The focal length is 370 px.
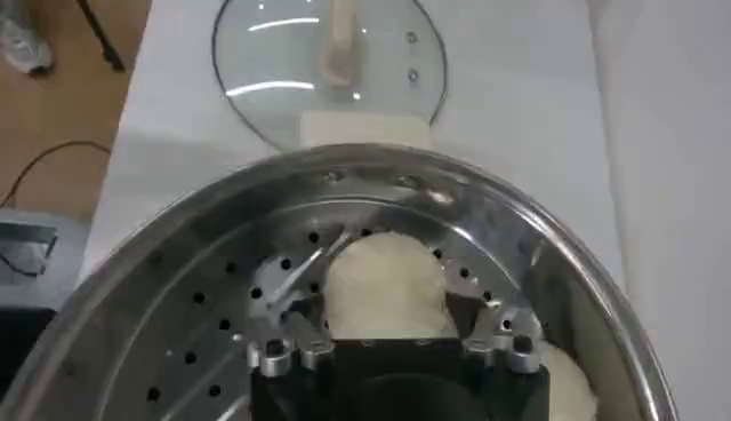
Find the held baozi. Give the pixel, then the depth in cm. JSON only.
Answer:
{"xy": [383, 286], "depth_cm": 18.8}

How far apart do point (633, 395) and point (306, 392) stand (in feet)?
0.586

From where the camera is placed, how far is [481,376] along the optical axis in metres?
0.127

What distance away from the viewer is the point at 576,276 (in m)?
0.204

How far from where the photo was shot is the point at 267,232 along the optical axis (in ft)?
0.755

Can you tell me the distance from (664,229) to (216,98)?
0.538m

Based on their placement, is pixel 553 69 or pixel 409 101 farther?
pixel 553 69

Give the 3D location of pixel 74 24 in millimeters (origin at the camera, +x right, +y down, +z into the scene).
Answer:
(-920, -598, 1154)

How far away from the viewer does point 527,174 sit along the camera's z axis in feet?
1.526

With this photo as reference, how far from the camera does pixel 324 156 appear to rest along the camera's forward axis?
8.29 inches

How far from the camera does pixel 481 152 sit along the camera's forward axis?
46.1cm

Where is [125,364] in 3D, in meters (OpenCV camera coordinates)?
(-0.128, 0.078, 0.194)

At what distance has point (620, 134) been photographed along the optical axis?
0.495 m

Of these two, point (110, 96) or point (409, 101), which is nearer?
point (409, 101)

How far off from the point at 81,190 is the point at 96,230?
0.851 m

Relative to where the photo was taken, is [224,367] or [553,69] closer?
[224,367]

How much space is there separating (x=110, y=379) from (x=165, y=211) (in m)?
0.090

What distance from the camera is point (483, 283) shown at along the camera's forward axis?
24.0 cm
